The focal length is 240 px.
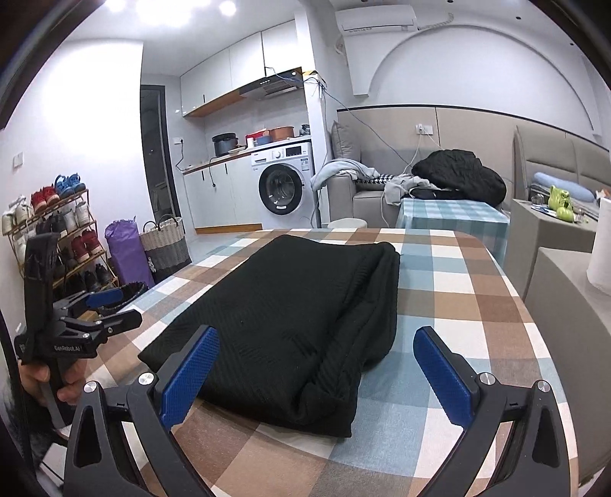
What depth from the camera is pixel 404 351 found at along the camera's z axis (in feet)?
0.734

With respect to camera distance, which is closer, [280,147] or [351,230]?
[351,230]

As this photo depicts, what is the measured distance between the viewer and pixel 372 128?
2.507 metres

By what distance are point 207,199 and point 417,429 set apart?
3.240 m

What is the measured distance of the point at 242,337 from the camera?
235mm

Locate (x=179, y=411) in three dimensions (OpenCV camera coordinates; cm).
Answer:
(-4.9, 5.3, 6.2)

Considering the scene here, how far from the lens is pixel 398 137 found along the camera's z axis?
2.428 meters

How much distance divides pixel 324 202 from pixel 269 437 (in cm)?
208.3

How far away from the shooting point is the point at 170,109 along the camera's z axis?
2477 millimetres

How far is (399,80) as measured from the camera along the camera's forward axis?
86.39 inches

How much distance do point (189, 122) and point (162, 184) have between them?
3.538ft

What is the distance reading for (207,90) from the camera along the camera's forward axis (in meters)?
2.440

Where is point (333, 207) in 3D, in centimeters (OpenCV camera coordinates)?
(16.7, -50.3, 198.5)

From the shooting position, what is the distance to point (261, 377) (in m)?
0.176

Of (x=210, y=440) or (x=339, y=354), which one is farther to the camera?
(x=339, y=354)

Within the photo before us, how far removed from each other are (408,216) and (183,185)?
10.218ft

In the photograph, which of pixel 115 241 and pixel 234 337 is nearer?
pixel 234 337

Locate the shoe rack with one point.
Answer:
(80,227)
